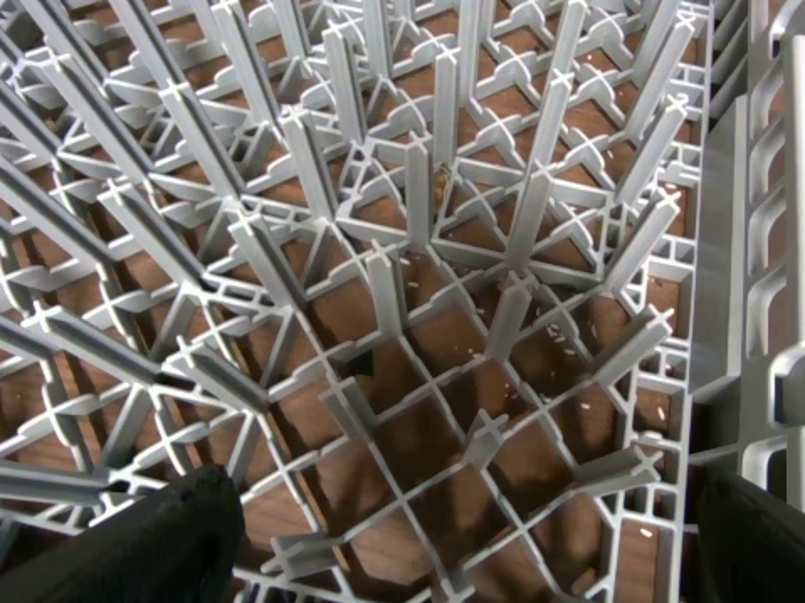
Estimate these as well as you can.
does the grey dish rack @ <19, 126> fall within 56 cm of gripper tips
Yes

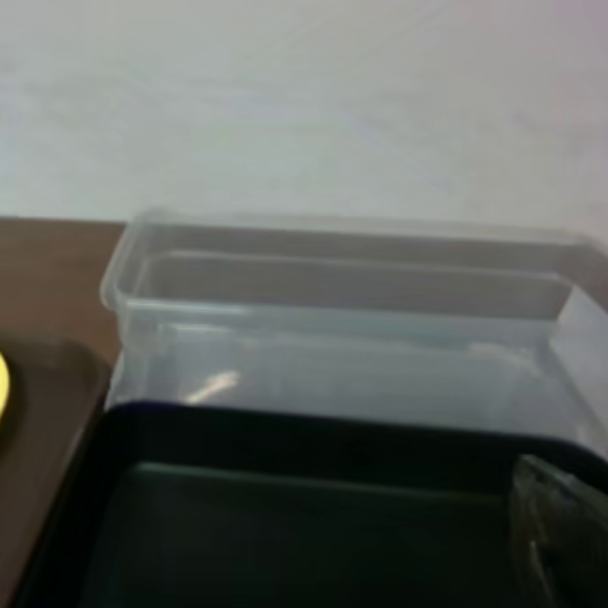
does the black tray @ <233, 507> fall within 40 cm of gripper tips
Yes

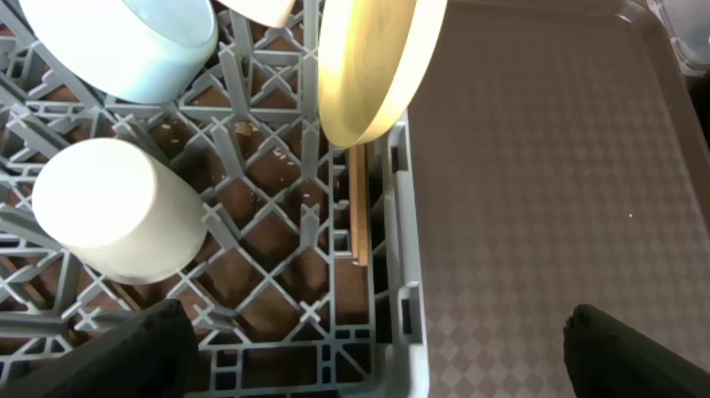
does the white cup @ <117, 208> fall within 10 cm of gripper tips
No

